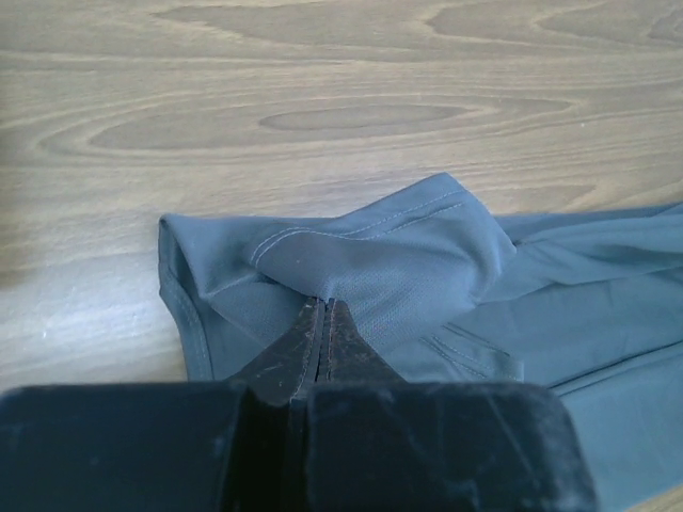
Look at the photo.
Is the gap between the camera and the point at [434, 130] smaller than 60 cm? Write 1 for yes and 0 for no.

1

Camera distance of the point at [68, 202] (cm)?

22.1 cm

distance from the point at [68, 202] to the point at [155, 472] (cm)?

23.8 cm

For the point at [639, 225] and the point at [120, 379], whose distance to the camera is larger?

The point at [639, 225]

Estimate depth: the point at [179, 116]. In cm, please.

24.5 cm

